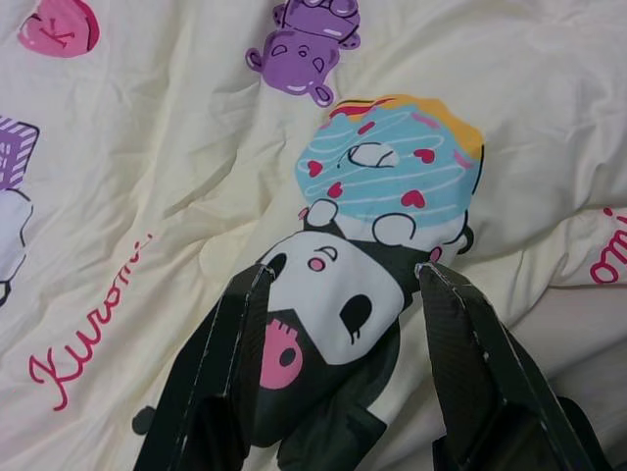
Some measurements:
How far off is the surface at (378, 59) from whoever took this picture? 34.0 cm
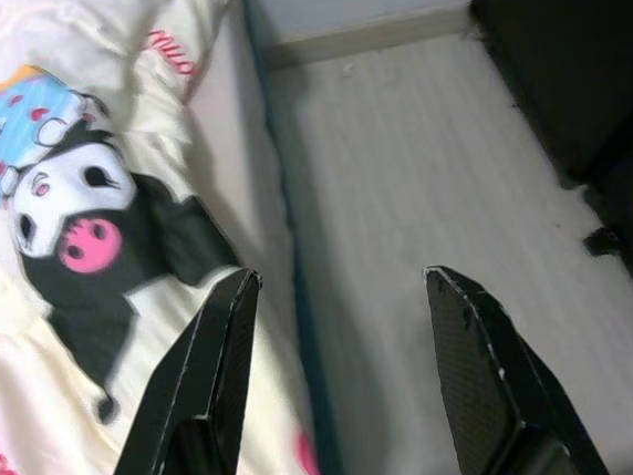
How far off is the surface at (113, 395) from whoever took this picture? 31.1 cm
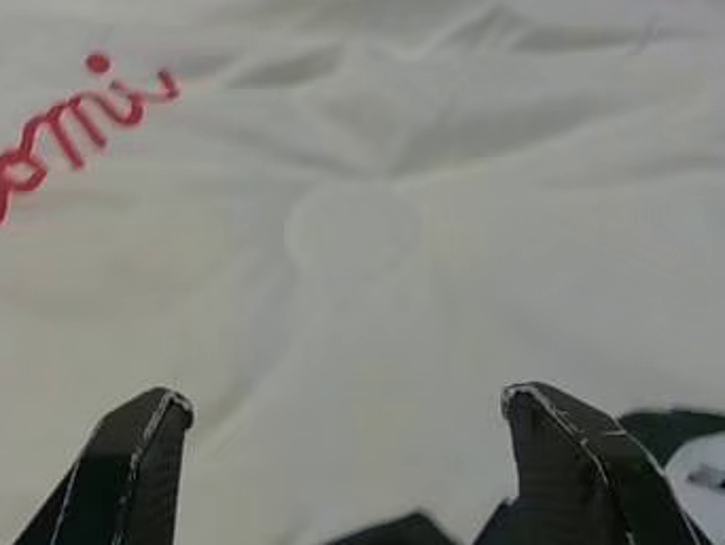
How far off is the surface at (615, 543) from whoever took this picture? 8.0 cm
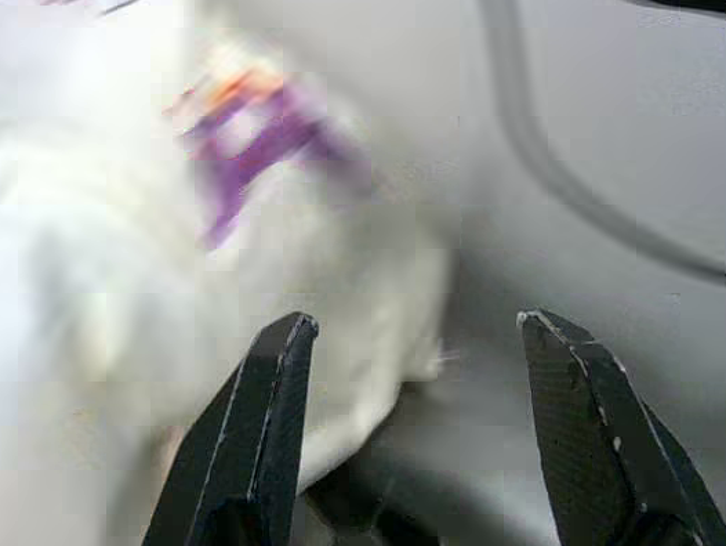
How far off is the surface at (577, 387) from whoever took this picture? 8.4 cm
